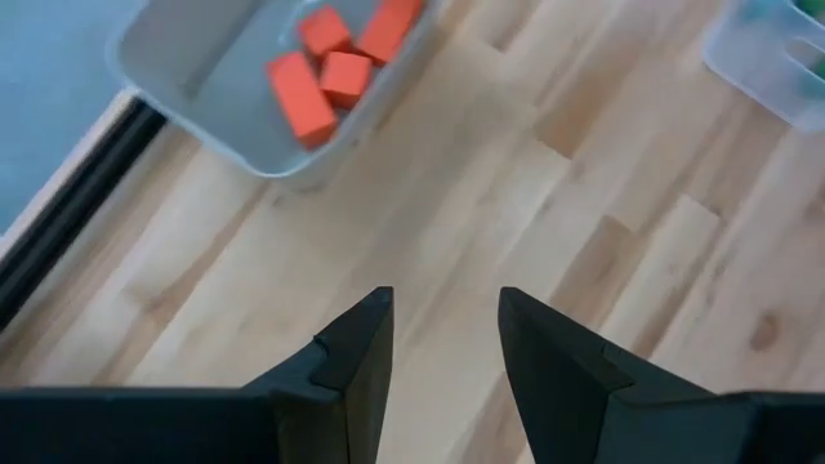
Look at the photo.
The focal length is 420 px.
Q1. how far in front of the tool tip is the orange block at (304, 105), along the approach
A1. 20.4 cm

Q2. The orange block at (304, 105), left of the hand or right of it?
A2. left

